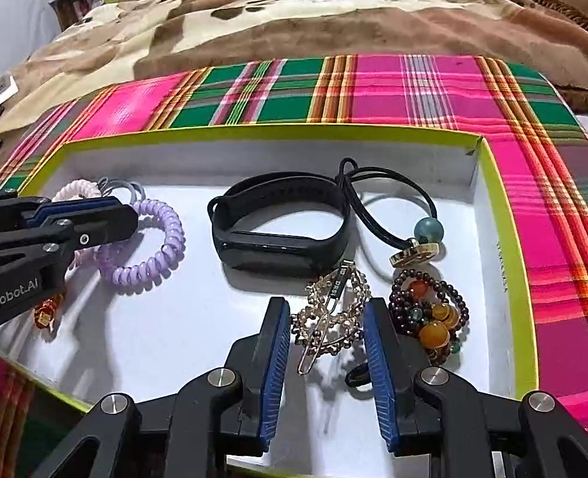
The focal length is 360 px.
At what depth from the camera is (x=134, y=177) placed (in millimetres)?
224

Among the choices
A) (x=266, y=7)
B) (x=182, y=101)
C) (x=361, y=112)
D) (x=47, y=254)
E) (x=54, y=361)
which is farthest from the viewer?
(x=266, y=7)

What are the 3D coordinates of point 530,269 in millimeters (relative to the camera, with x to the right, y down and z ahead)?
(108, 16, 137)

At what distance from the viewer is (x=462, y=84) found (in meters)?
0.247

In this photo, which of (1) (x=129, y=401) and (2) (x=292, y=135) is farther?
(2) (x=292, y=135)

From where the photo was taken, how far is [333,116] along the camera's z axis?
23.7 cm

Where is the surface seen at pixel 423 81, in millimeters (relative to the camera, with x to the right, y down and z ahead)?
(103, -128, 255)

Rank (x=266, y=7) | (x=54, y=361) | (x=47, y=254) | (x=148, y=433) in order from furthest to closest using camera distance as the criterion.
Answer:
(x=266, y=7) > (x=54, y=361) > (x=47, y=254) > (x=148, y=433)

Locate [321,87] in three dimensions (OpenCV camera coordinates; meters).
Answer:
(0.020, -0.121, 0.267)

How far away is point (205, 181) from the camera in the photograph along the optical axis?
8.15 inches

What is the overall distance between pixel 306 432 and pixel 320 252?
0.070 metres

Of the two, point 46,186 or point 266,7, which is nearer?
point 46,186

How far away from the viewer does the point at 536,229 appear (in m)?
0.150

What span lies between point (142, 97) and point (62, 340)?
0.866 feet

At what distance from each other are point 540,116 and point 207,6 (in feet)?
2.734

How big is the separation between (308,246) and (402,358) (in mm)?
70

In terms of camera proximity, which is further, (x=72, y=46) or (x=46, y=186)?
(x=72, y=46)

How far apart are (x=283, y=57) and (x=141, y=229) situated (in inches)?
15.53

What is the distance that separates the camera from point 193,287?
0.161 m

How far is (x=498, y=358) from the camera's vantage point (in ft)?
0.356

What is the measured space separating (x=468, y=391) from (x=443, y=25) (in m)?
0.610

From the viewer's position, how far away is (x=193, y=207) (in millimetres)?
196

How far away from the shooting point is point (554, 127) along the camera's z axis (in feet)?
0.653
